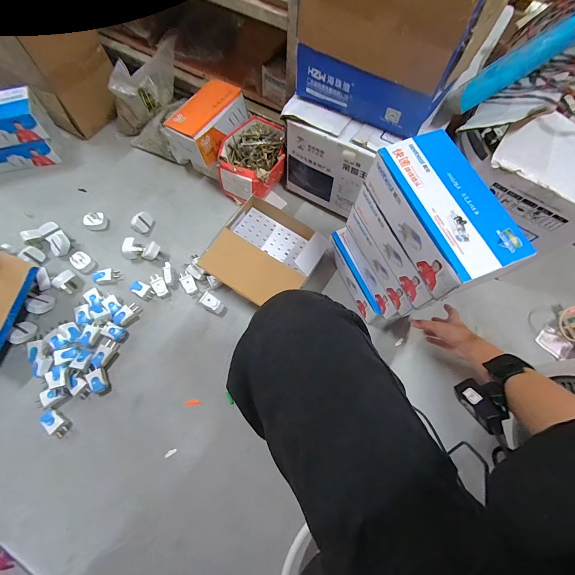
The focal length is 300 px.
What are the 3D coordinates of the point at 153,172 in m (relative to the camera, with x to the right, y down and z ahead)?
(-0.369, -0.319, 0.820)

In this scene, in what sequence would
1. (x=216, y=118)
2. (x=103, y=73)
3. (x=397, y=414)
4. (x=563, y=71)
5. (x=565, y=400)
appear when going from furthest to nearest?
(x=103, y=73)
(x=216, y=118)
(x=563, y=71)
(x=565, y=400)
(x=397, y=414)

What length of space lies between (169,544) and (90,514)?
159 mm

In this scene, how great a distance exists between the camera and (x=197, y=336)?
0.660 m

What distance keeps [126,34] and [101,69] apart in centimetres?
15.6

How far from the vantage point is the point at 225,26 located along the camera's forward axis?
82.5 cm

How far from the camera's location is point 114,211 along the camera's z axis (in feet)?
2.535

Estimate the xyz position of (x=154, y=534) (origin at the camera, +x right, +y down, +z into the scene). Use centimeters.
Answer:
(-23.4, 43.5, 52.2)

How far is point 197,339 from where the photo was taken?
25.78 inches

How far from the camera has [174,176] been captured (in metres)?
0.817

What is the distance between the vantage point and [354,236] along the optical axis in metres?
0.599

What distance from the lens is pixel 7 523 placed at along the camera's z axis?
20.56 inches

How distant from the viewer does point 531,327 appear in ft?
2.300

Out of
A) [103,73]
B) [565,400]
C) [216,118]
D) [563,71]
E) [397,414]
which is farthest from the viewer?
[103,73]

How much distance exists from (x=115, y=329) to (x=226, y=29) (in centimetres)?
85.8

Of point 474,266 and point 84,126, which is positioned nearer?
point 474,266

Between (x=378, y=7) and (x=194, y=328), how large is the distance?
64.7cm

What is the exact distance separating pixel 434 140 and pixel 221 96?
19.96 inches

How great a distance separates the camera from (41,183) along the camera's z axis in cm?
79.9

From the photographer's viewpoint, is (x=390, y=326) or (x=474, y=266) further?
(x=390, y=326)

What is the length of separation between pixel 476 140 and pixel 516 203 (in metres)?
0.141

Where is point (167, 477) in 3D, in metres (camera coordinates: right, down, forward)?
(-0.225, 0.357, 0.559)

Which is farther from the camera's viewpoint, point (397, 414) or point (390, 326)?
point (390, 326)
